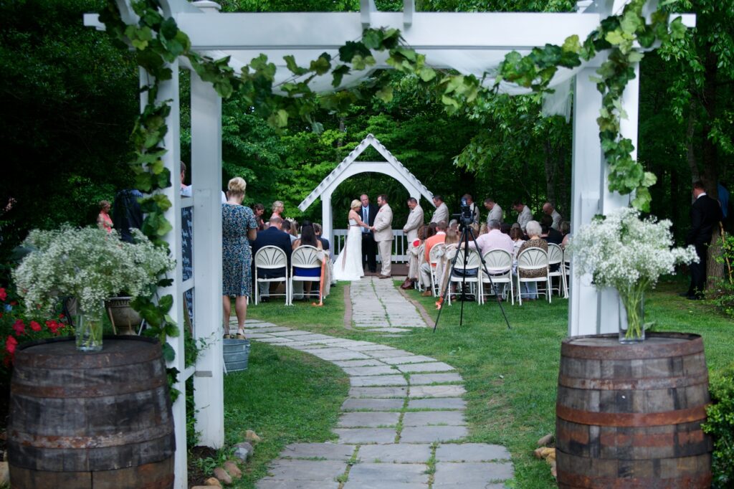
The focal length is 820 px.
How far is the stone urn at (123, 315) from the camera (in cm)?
626.6
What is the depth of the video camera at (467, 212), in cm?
901.6
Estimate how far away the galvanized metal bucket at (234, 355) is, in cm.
690.6
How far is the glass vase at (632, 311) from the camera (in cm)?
333.6
